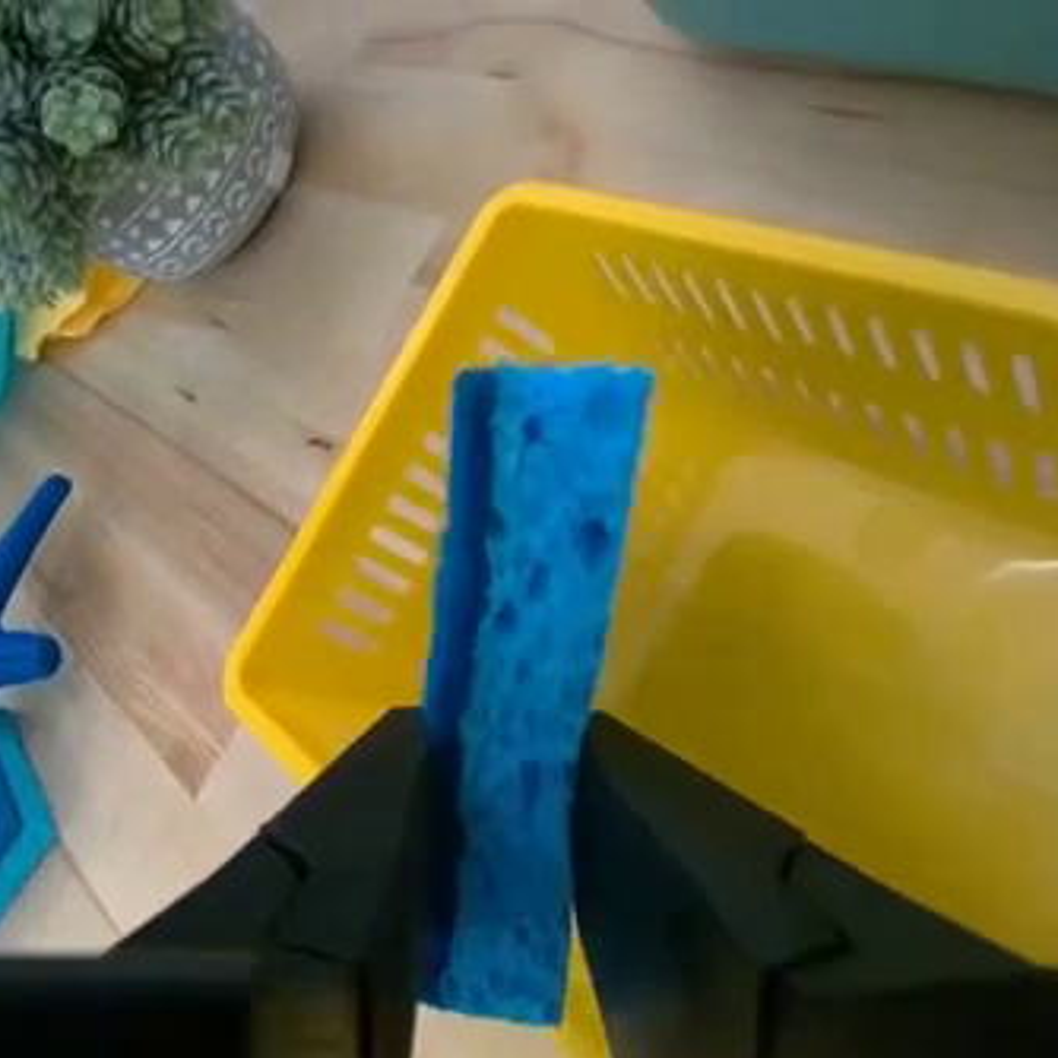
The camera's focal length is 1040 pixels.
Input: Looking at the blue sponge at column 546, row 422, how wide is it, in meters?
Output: 0.015 m
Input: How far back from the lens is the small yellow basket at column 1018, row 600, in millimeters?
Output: 170 mm
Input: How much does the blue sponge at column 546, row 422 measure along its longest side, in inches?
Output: 2.3 in
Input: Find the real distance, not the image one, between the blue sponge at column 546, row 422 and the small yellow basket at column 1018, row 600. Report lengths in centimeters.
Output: 12.1 cm
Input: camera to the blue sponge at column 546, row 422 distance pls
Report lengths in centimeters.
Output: 9.2 cm
